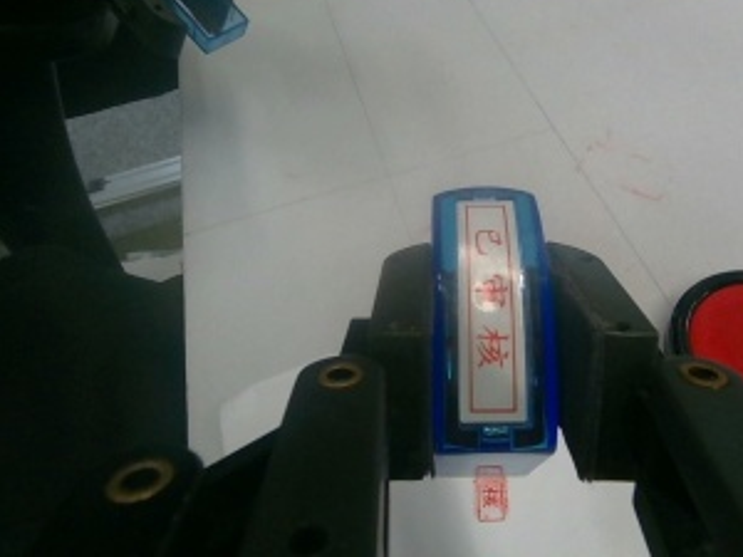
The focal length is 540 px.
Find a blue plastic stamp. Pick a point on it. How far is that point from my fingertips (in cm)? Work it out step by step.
Where the fingertips would meet: pixel (482, 290), depth ≈ 11.2 cm
Blue plastic stamp: pixel (494, 305), depth ≈ 8.7 cm
Ahead = object depth − fingertip depth = 8.7 − 11.2 = -2.5 cm
Right of the fingertips ≈ 0.0 cm
Down from the fingertips ≈ 0.1 cm
Straight-line distance = √(ahead² + right² + down²) = √((-2.5)² + 0.0² + 0.1²) = 2.5 cm
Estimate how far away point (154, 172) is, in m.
1.251
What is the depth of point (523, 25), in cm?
34.4
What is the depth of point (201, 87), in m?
0.338
